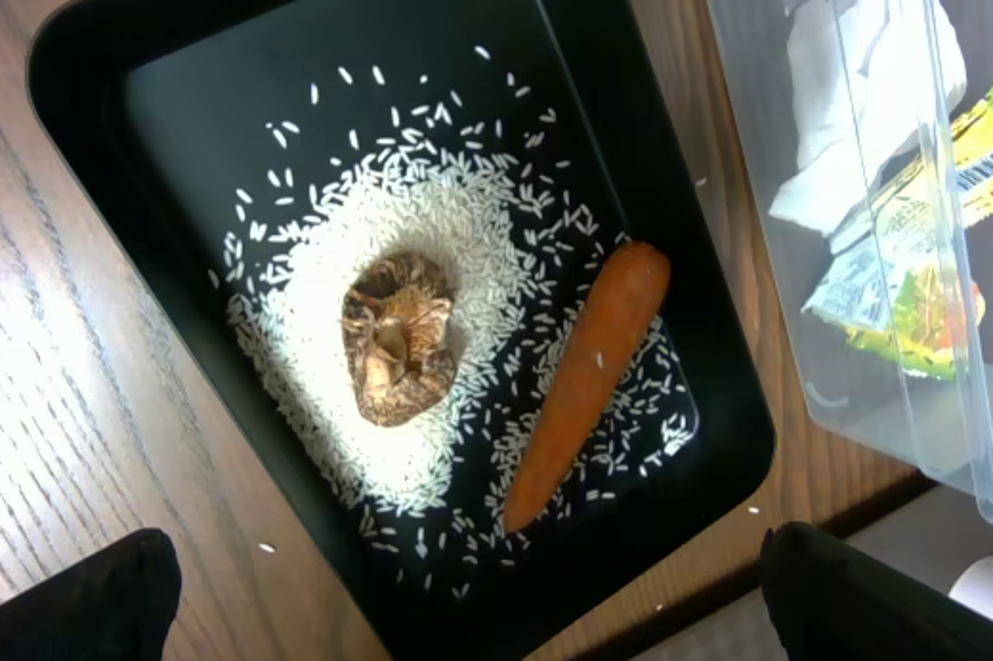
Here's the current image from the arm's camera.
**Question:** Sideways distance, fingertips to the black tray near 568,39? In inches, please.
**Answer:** right by 1.5 in

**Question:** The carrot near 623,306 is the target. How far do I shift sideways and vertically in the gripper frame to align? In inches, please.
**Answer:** right by 2.4 in, then down by 1.0 in

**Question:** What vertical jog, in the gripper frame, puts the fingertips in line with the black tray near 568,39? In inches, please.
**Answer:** up by 2.8 in

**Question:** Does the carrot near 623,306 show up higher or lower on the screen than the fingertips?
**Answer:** higher

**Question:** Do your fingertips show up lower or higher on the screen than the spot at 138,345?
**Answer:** lower

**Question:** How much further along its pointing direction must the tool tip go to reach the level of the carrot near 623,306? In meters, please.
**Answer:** 0.162 m

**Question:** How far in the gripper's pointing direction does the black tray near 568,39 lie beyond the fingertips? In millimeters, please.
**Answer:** 203 mm

